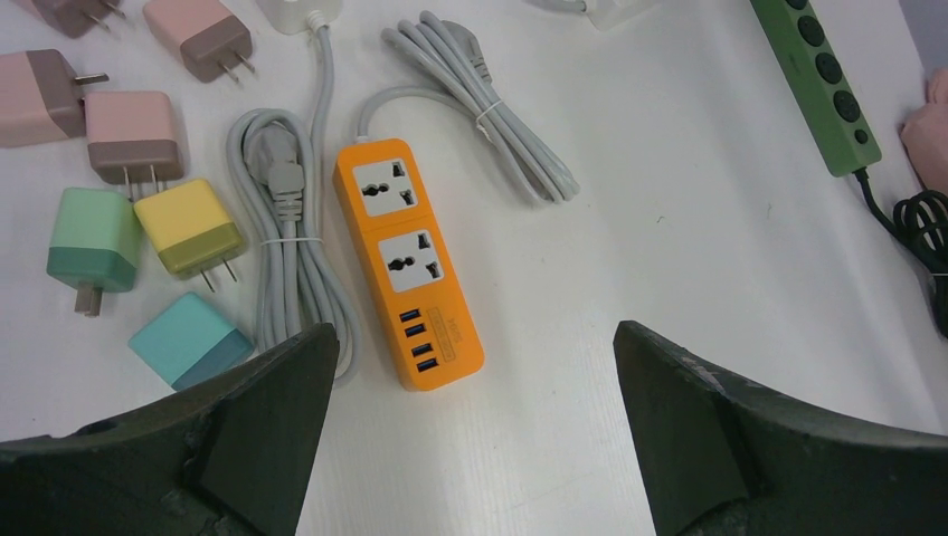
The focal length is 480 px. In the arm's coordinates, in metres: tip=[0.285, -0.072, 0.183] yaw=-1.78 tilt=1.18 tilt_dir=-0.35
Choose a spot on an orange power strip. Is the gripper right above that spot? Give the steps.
Orange power strip: at (384, 198)
Spot straight below the gripper: (396, 367)
Offset right in the picture ~ -0.015 m
Offset up in the picture ~ 0.102 m
Picture right, in the arm's axes = (cos(yaw), sin(yaw)) = (cos(-1.78), sin(-1.78)) = (-0.208, -0.978)
Picture up, in the arm's axes = (-sin(yaw), cos(yaw)) = (0.978, -0.208)
Move = offset right * picture right + offset up * picture up = -0.015 * (-0.208, -0.978) + 0.102 * (0.978, -0.208) = (0.103, -0.007) m
Target = tip + move = (0.285, -0.072) + (0.103, -0.007) = (0.388, -0.079) m
Length of the move = sqrt(0.103**2 + (-0.007)**2) = 0.103 m
Lined up (within 0.02 m)? 0.103 >= 0.02, so no
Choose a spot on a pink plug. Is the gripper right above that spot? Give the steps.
Pink plug: at (40, 84)
Spot straight below the gripper: (396, 367)
Offset right in the picture ~ -0.196 m
Offset up in the picture ~ 0.142 m
Picture right, in the arm's axes = (cos(yaw), sin(yaw)) = (cos(-1.78), sin(-1.78)) = (-0.208, -0.978)
Picture up, in the arm's axes = (-sin(yaw), cos(yaw)) = (0.978, -0.208)
Move = offset right * picture right + offset up * picture up = -0.196 * (-0.208, -0.978) + 0.142 * (0.978, -0.208) = (0.180, 0.162) m
Target = tip + move = (0.285, -0.072) + (0.180, 0.162) = (0.465, 0.090) m
Length of the move = sqrt(0.180**2 + 0.162**2) = 0.242 m
Lined up (within 0.02 m)? 0.242 >= 0.02, so no
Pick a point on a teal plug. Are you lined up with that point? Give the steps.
Teal plug: at (96, 231)
Spot straight below the gripper: (396, 367)
Offset right in the picture ~ -0.154 m
Offset up in the picture ~ 0.060 m
Picture right, in the arm's axes = (cos(yaw), sin(yaw)) = (cos(-1.78), sin(-1.78)) = (-0.208, -0.978)
Picture up, in the arm's axes = (-sin(yaw), cos(yaw)) = (0.978, -0.208)
Move = offset right * picture right + offset up * picture up = -0.154 * (-0.208, -0.978) + 0.060 * (0.978, -0.208) = (0.091, 0.138) m
Target = tip + move = (0.285, -0.072) + (0.091, 0.138) = (0.376, 0.066) m
Length of the move = sqrt(0.091**2 + 0.138**2) = 0.165 m
Lined up (within 0.02 m)? 0.165 >= 0.02, so no
